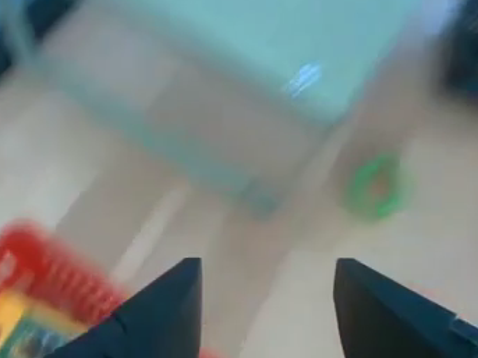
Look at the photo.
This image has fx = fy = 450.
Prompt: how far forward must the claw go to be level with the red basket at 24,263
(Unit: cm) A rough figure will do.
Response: 12

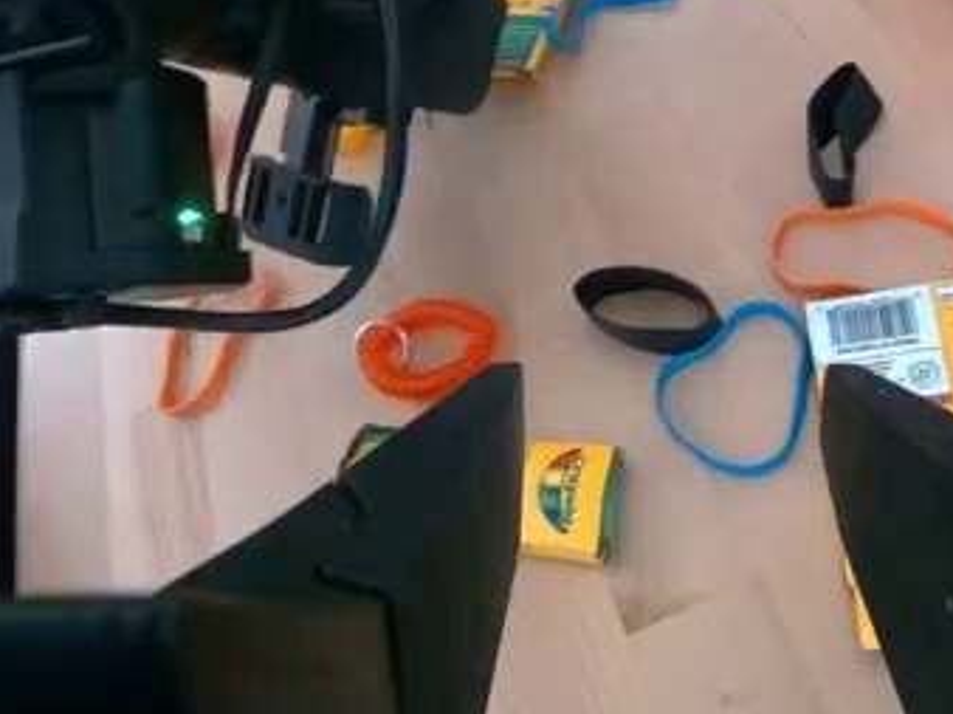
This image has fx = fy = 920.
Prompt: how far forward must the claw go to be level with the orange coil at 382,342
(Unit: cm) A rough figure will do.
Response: 24

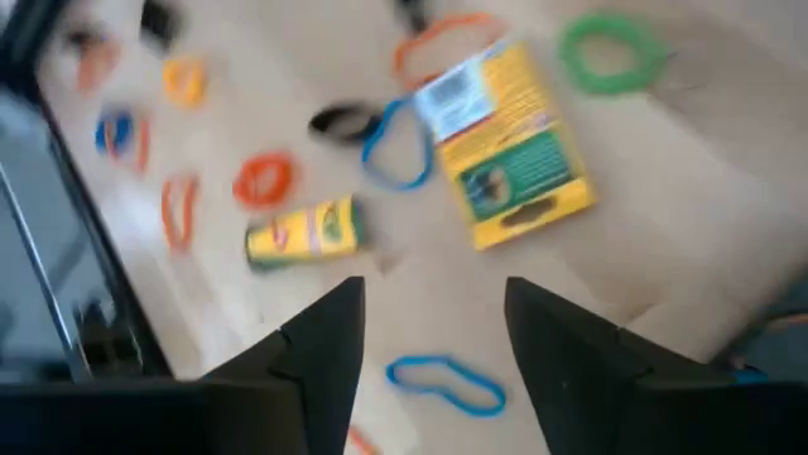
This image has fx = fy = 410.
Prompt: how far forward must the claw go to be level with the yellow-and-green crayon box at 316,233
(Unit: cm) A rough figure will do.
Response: 18

